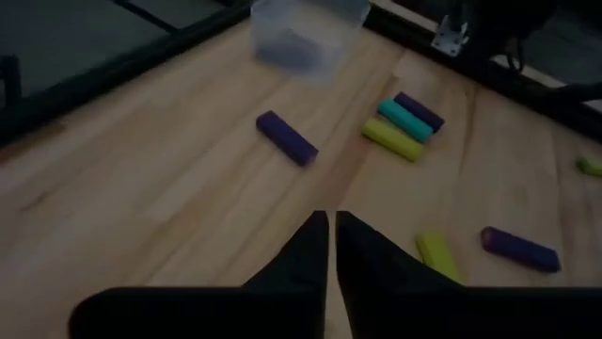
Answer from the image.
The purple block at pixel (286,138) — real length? 7.9 centimetres
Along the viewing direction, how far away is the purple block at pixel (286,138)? 33.0 centimetres
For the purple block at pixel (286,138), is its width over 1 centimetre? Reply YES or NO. YES
